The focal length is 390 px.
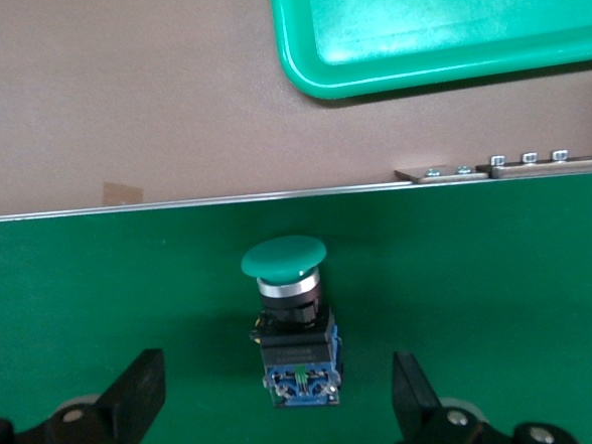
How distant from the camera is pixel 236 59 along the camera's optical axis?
24.8 cm

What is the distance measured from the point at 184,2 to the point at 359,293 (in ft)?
0.681

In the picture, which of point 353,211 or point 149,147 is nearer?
point 353,211

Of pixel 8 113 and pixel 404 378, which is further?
pixel 8 113

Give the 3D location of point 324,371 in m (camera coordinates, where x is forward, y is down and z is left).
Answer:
(0.177, 0.068, -0.013)

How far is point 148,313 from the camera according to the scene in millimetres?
212

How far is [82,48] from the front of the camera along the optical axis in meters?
0.259

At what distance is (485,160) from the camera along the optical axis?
242 millimetres

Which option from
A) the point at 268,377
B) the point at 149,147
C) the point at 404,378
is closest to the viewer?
the point at 404,378

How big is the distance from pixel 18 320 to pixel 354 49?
251mm

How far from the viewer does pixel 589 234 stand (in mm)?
179

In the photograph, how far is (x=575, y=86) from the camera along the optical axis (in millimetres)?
226

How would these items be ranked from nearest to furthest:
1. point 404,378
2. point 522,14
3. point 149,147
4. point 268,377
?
point 404,378, point 268,377, point 522,14, point 149,147

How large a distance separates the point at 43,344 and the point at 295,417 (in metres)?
0.148

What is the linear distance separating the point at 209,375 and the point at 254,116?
0.159m

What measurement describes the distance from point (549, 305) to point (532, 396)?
5.1cm

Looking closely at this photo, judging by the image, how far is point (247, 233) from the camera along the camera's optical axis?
0.196 meters

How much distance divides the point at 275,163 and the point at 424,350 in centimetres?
14.5

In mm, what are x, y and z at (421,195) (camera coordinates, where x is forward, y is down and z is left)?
(182, -12, -59)

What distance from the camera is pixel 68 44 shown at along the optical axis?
0.259m

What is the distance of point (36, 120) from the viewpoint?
0.273 m

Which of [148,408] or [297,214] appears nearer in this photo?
[148,408]

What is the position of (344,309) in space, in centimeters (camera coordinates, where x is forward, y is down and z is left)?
(19.8, 4.5, -2.5)
